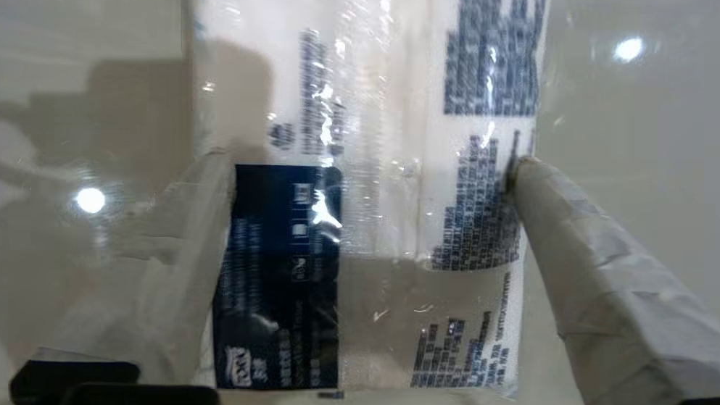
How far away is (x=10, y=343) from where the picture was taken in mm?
191

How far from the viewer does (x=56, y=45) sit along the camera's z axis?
0.168m

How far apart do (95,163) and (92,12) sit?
57mm

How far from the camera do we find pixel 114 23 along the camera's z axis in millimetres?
163

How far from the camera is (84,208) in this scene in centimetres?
18.6

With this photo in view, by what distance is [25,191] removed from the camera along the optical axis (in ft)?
0.587

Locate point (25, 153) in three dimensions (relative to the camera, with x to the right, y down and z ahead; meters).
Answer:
(-0.131, -0.019, 0.176)

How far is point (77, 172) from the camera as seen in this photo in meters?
0.182

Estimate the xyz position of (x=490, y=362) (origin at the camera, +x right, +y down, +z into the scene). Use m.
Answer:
(0.045, 0.055, 0.166)

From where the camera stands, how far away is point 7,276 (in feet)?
0.605

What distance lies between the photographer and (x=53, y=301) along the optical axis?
0.190 metres

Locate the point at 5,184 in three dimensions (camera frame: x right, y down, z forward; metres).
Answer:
(-0.140, -0.007, 0.178)

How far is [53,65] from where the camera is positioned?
0.170m
